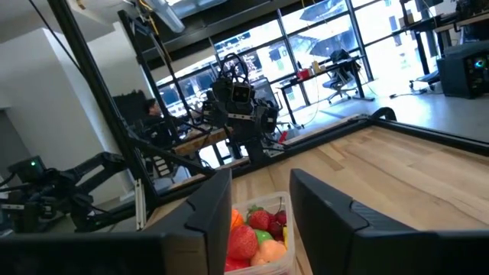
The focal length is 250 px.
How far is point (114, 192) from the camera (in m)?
3.70
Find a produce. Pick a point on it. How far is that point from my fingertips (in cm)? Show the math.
Where the fingertips would meet: pixel (268, 179), depth ≈ 10.9 cm
Produce: pixel (243, 241), depth ≈ 32.4 cm
Forward = object depth - fingertip depth = 32.4 - 10.9 = 21.5 cm
Right of the fingertips ≈ -1.2 cm
Down from the fingertips ≈ 11.7 cm
Total distance = √(forward² + right² + down²) = √(21.5² + (-1.2)² + 11.7²) = 24.5 cm
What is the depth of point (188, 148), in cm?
180.5
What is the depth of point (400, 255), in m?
0.05
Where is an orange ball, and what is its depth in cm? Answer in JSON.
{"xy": [237, 218], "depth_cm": 39.7}
